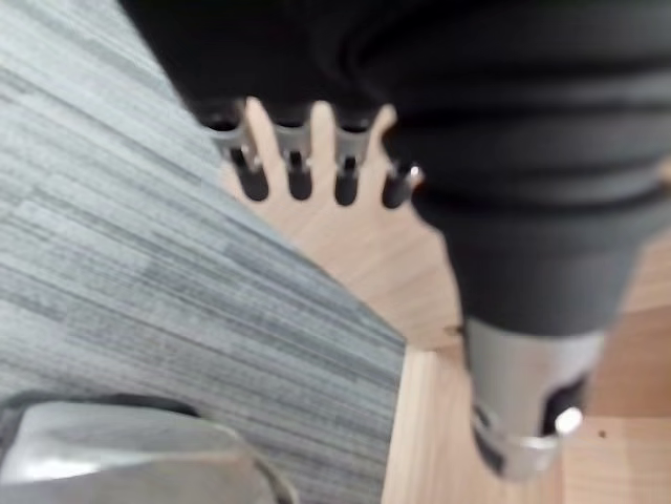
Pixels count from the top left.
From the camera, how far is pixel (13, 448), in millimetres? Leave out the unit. 265
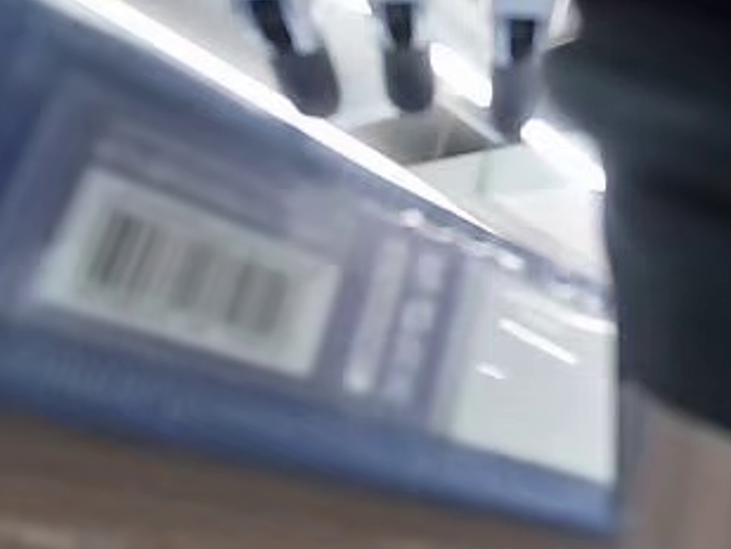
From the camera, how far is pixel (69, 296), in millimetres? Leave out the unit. 86
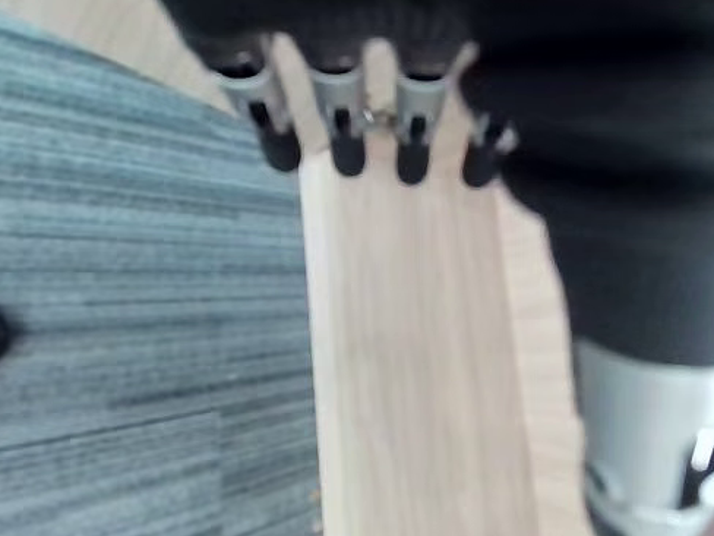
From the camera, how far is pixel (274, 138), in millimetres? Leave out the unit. 126
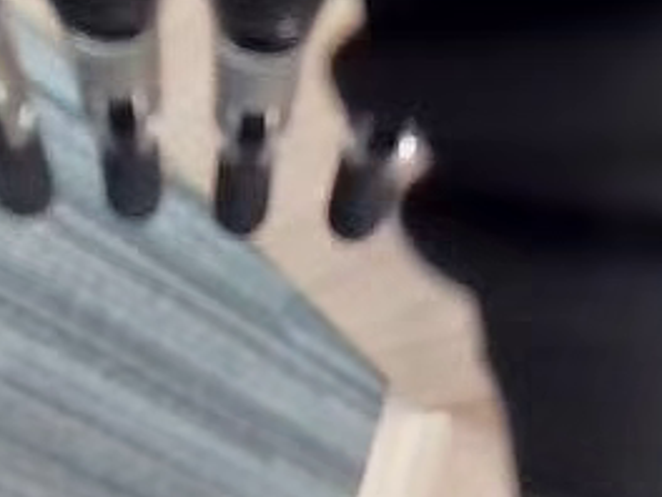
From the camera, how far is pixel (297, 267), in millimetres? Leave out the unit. 515
